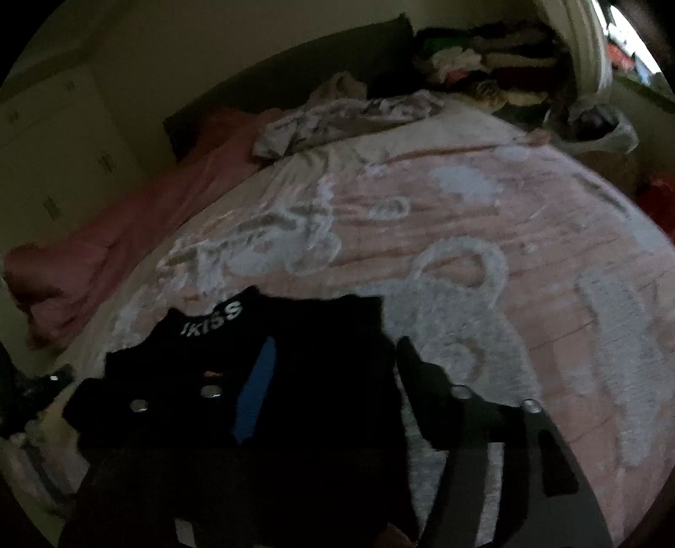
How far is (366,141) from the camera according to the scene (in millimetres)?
660

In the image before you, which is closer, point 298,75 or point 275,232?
point 275,232

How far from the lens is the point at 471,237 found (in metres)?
0.247

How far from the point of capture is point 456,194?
1.045 ft

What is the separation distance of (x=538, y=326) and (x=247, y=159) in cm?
96.1

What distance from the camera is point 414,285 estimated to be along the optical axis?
0.230 m

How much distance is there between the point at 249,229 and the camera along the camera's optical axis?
447 millimetres

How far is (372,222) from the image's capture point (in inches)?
13.05

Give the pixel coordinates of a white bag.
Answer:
(599,127)

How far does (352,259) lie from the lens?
0.943ft

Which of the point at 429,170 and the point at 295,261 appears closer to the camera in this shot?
the point at 295,261

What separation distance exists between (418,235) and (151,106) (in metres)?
2.766

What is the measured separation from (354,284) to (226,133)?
1621mm

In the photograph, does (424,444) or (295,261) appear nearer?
(424,444)

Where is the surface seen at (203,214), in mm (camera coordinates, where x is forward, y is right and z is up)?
(715, -413, 192)

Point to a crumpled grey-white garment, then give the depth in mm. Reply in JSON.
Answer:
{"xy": [338, 122], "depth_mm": 759}

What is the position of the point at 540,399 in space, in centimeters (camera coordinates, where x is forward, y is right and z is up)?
(11.4, 13.3, -8.0)

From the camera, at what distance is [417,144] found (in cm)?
53.8

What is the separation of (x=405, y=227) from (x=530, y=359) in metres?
0.208
